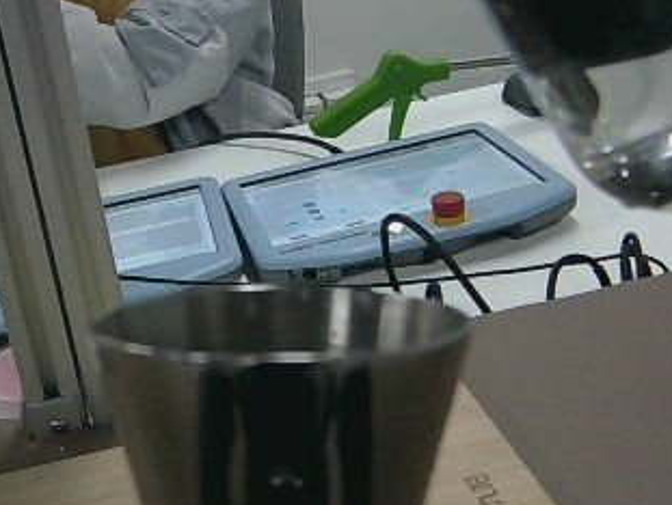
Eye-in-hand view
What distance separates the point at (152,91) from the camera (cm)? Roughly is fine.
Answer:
around 114 cm
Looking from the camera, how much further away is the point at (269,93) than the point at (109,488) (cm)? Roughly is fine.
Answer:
around 90 cm
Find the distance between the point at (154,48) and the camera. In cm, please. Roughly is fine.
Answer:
around 112 cm
